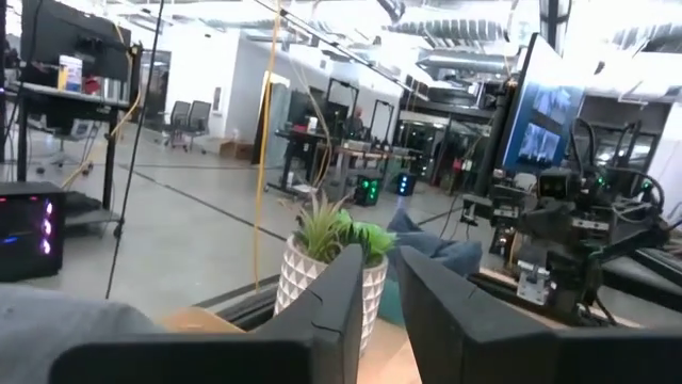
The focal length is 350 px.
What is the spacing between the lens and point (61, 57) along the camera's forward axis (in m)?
2.08

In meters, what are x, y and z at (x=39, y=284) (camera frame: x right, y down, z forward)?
(-1.648, 0.481, 1.851)

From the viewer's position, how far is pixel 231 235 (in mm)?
3125

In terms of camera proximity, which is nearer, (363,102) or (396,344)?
(396,344)

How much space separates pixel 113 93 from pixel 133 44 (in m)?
0.36

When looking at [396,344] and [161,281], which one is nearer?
[396,344]

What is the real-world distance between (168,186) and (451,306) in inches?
184.00

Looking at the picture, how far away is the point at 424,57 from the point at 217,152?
398.9 cm

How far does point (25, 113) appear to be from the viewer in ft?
6.94

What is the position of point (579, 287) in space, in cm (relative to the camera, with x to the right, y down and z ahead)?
(45.6, 17.8, 66.2)

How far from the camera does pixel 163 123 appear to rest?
5957 mm

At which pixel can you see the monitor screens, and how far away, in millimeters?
[541, 112], 1246 millimeters

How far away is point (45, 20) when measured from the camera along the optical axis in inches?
78.55

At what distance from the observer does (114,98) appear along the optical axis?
2326 millimetres

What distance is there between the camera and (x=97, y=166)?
360.4cm

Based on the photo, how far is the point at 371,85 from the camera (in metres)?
5.84

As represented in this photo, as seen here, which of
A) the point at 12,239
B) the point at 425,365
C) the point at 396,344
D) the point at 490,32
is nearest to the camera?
the point at 425,365

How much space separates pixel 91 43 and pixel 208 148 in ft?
13.75
